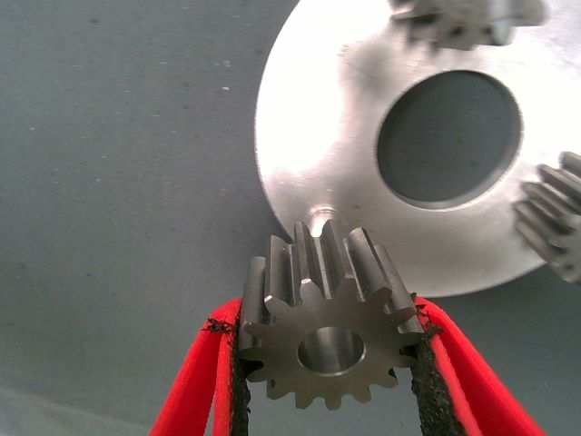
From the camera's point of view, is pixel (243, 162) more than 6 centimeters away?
yep
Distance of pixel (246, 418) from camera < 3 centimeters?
nope
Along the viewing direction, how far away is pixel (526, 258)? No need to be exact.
That's 14 centimeters.
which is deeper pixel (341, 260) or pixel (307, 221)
My answer is pixel (307, 221).
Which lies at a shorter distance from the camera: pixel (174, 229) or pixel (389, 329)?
The closer one is pixel (389, 329).
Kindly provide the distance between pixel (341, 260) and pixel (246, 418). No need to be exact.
About 4 centimeters, straight-line.
